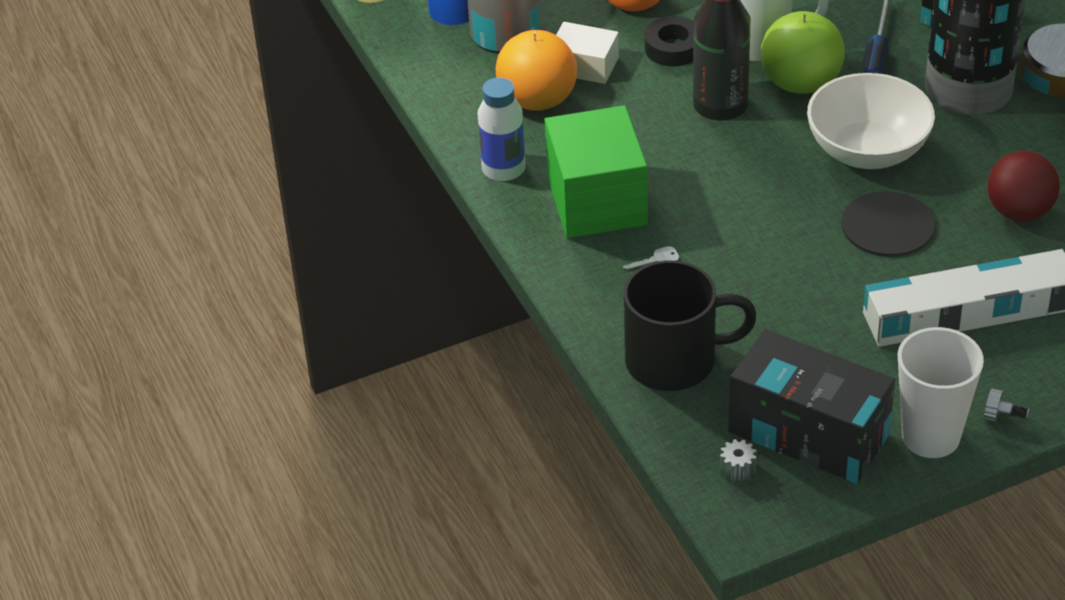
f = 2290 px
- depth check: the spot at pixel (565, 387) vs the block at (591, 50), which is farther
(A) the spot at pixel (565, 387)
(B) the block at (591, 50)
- A
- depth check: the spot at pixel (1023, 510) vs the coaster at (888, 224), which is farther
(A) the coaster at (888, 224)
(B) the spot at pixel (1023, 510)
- B
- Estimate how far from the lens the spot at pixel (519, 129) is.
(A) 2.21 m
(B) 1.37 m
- A
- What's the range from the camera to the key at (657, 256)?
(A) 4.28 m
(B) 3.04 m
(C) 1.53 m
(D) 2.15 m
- D
